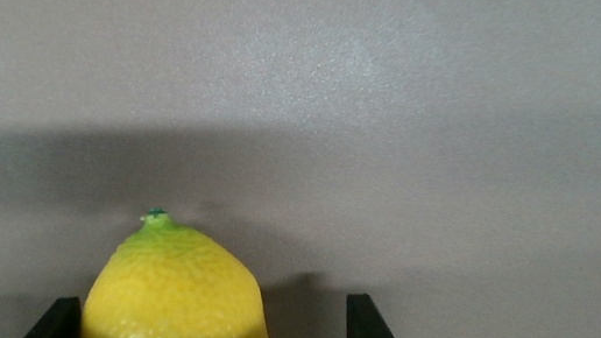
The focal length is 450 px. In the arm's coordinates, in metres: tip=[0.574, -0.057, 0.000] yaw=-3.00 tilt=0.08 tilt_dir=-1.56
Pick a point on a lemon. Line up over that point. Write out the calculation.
Lemon: at (181, 323)
Going straight down, the gripper lands at: (215, 302)
Gap right in the picture ≈ -0.007 m
Gap up in the picture ≈ 0.011 m (as if seen from straight overhead; perspective puts the point's pixel below the landing spot)
Picture right, in the arm's axes = (cos(yaw), sin(yaw)) = (cos(-3.00), sin(-3.00)) = (-0.990, -0.141)
Picture up, in the arm's axes = (-sin(yaw), cos(yaw)) = (0.141, -0.990)
Move = gap right × picture right + gap up × picture up = -0.007 × (-0.990, -0.141) + 0.011 × (0.141, -0.990) = (0.008, -0.010) m
Target = tip + move = (0.574, -0.057) + (0.008, -0.010) = (0.582, -0.067) m
Length of the move = √(0.008² + (-0.010)²) = 0.013 m
Already lined up (within 0.02 m)? 0.013 < 0.02, so yes
